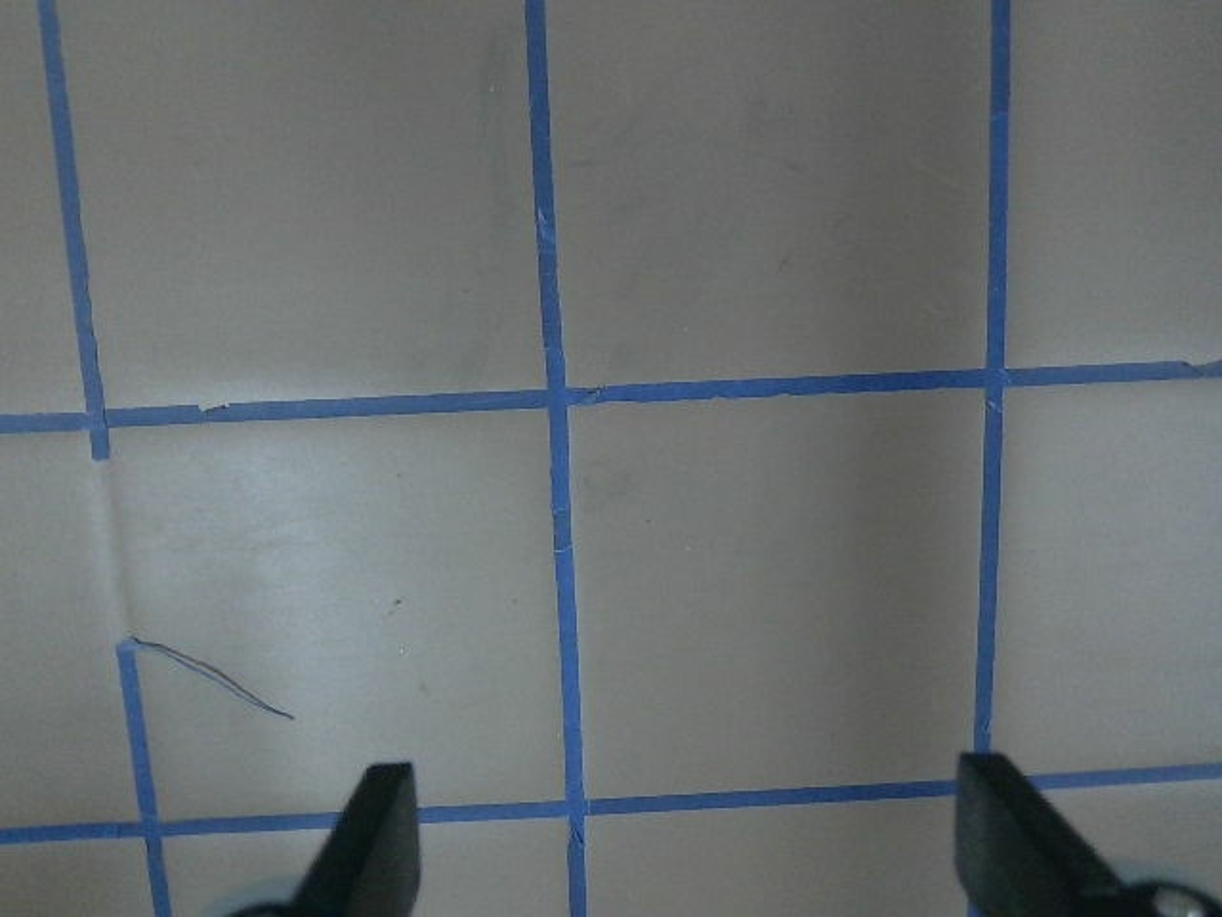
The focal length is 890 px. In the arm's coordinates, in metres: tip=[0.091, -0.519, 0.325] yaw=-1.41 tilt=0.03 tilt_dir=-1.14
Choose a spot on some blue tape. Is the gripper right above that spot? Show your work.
Blue tape: pixel (79, 295)
Spot straight below the gripper: (622, 509)
Error right in the image ≈ -0.281 m
Error up in the image ≈ 0.122 m
Image right, in the arm's axes = (cos(yaw), sin(yaw)) = (cos(-1.41), sin(-1.41)) = (0.160, -0.987)
Image up, in the arm's axes = (-sin(yaw), cos(yaw)) = (0.987, 0.160)
Move = error right × image right + error up × image up = -0.281 × (0.160, -0.987) + 0.122 × (0.987, 0.160) = (0.075, 0.297) m
Target = tip + move = (0.091, -0.519) + (0.075, 0.297) = (0.166, -0.222) m
Distance to move = √(0.075² + 0.297²) = 0.306 m
Lined up (within 0.02 m)? 0.306 ≥ 0.02, so no
